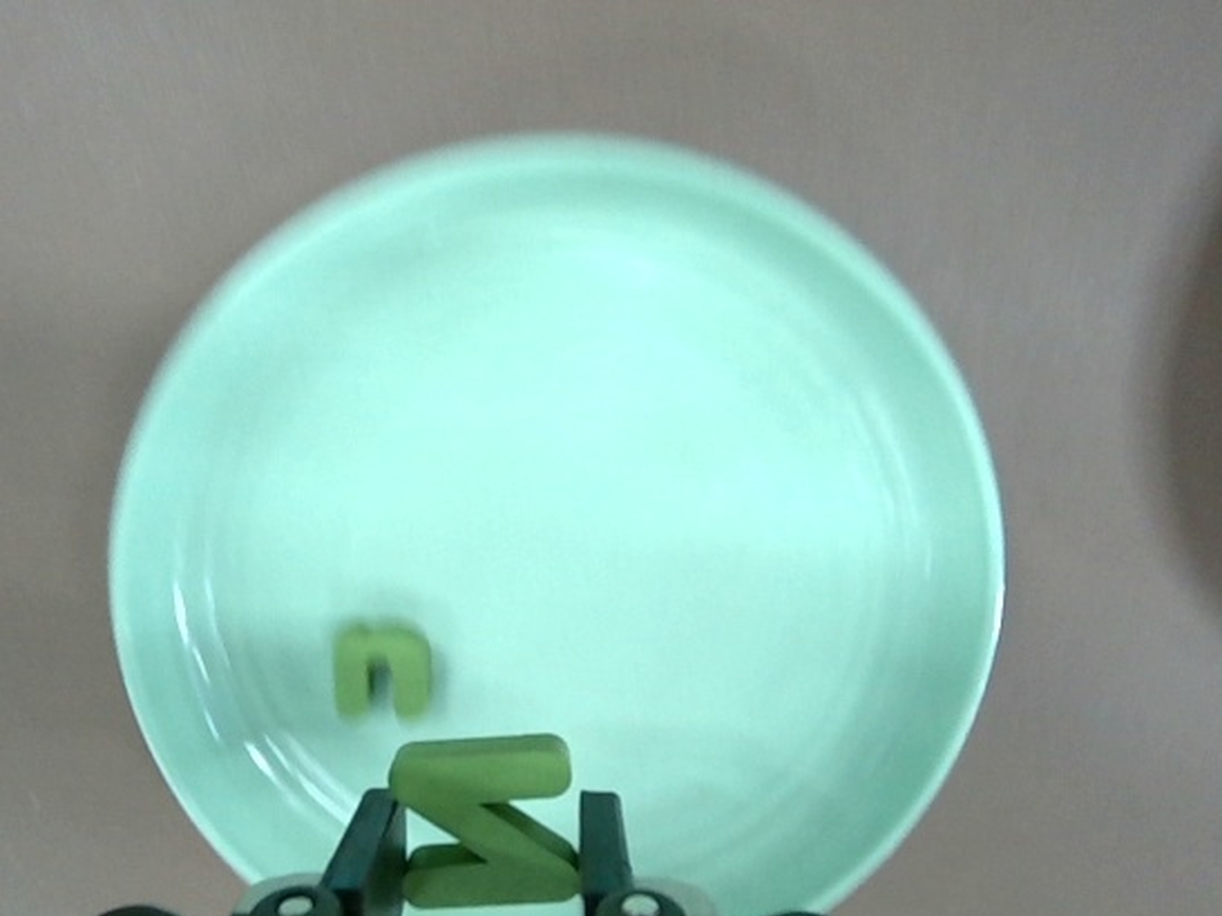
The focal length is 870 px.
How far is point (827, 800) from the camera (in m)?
0.222
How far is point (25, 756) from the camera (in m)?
0.227
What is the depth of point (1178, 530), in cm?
21.9
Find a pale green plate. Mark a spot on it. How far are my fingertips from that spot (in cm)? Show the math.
Where the fingertips would meet: pixel (489, 873), depth ≈ 16.4 cm
Pale green plate: pixel (271, 380), depth ≈ 19.3 cm
Ahead = object depth - fingertip depth = 19.3 - 16.4 = 2.9 cm
Right of the fingertips ≈ -5.0 cm
Down from the fingertips ≈ -9.9 cm
Distance = √(ahead² + right² + down²) = √(2.9² + (-5.0)² + (-9.9)²) = 11.5 cm
